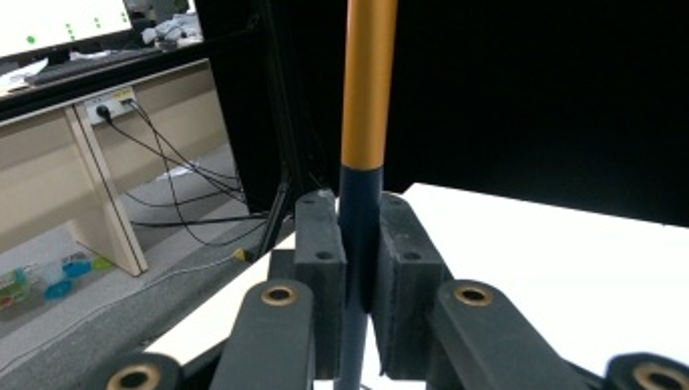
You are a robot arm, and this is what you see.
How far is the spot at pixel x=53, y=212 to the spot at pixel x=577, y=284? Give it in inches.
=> 56.9
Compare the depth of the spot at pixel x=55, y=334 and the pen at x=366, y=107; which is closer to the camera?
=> pen at x=366, y=107
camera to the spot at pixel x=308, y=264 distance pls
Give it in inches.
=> 3.0
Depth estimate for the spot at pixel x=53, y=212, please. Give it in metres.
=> 1.299
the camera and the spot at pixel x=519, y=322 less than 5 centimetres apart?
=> No
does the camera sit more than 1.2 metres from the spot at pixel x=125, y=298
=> Yes
